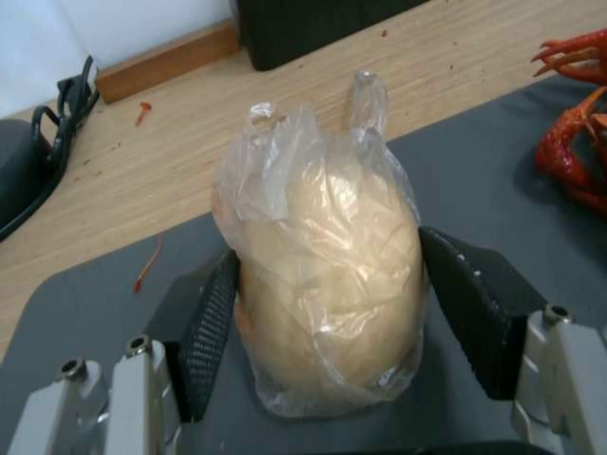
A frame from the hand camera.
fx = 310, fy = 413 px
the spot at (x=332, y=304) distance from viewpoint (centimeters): 10.9
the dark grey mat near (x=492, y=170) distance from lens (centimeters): 15.1
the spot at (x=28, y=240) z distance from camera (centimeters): 21.6
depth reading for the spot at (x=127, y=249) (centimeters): 18.4
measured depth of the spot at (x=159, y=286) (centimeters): 16.0
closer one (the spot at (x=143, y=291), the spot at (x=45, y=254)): spot at (x=143, y=291)
